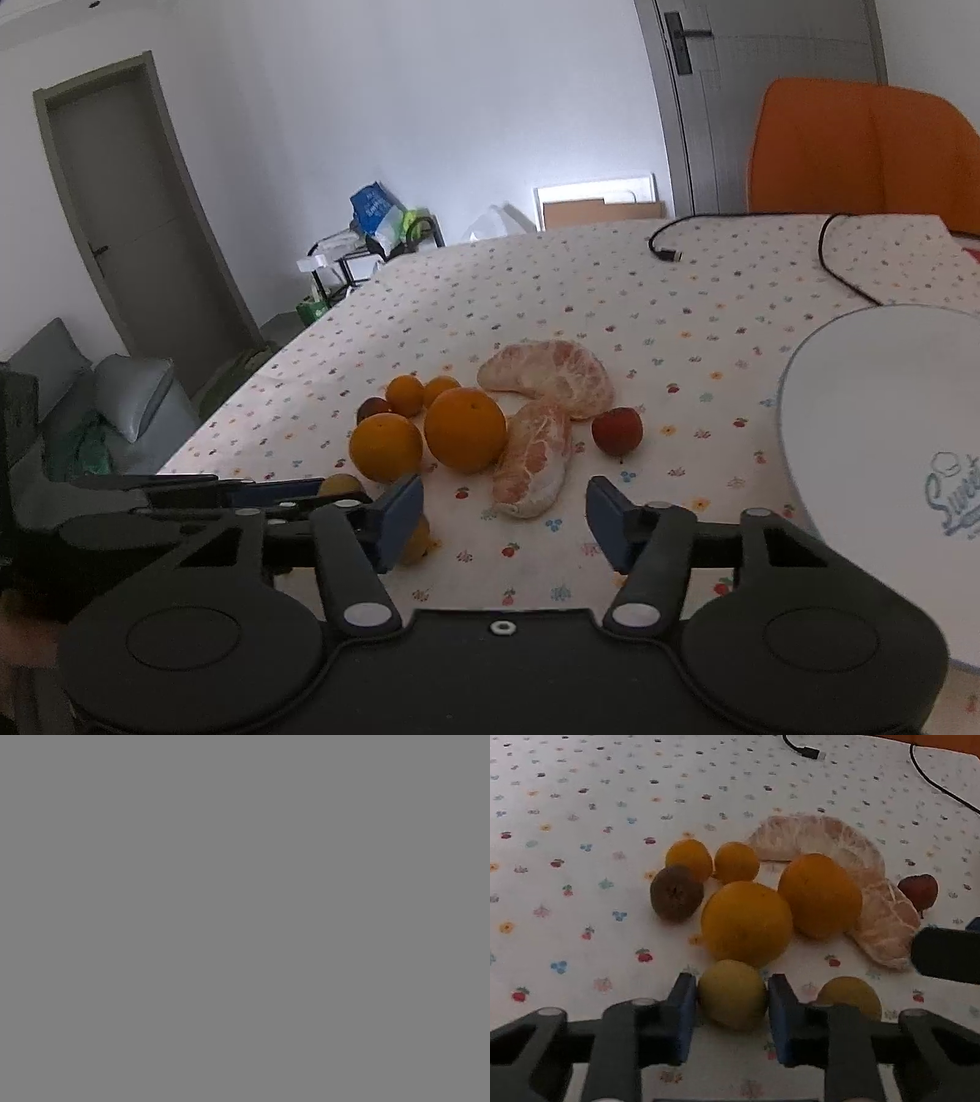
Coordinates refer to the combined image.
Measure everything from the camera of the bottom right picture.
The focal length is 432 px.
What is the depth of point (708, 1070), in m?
0.148
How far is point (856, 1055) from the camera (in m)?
0.078
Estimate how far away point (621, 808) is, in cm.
28.3
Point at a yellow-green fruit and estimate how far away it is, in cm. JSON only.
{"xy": [731, 993], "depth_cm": 14.9}
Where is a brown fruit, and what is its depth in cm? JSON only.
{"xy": [677, 893], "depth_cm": 19.8}
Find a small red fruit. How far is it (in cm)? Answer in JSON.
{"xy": [918, 890], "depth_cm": 24.1}
